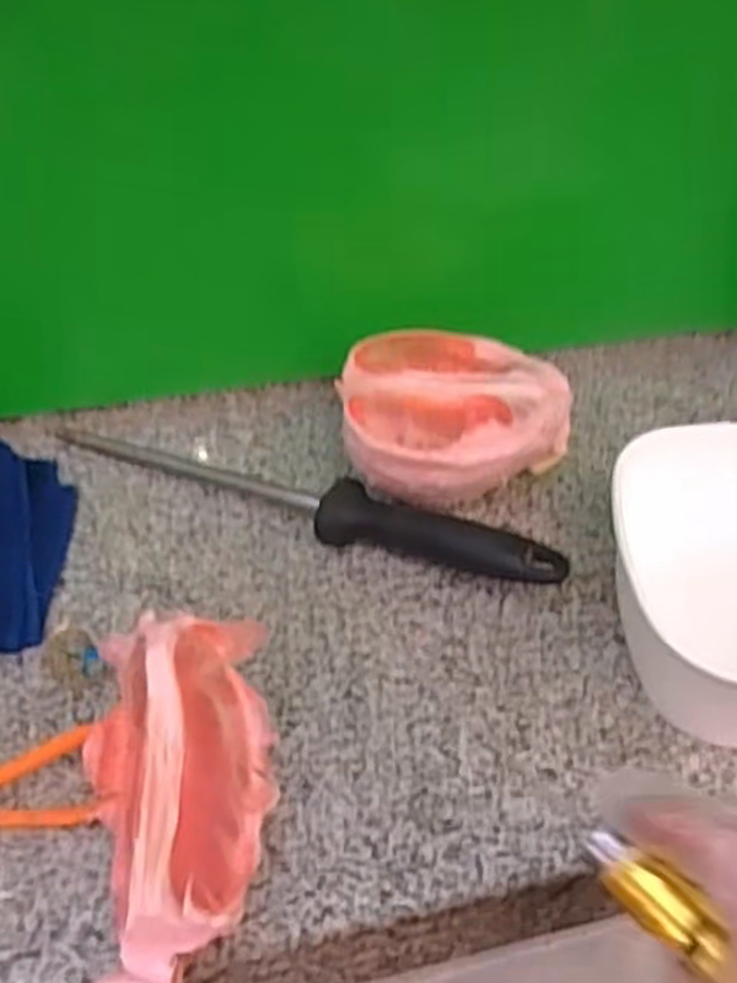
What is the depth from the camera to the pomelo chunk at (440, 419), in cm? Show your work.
Edges: (340, 411), (572, 411)
Real size across the line of sight ≈ 12.3 cm
Apparent size = 572 − 340 = 232 px
Focal length ≈ 940 px
Distance from the camera = focal length × real size ÷ apparent size = 940 × 12.3 ÷ 232 = 49.8 cm
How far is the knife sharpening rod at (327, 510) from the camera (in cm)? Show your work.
Edges: (73, 445), (545, 545)
Real size across the line of sight ≈ 24.6 cm
Apparent size = √((545 − 73)² + (545 − 445)²) = 482 px
Distance from the camera = focal length × real size ÷ apparent size = 940 × 24.6 ÷ 482 = 48.0 cm
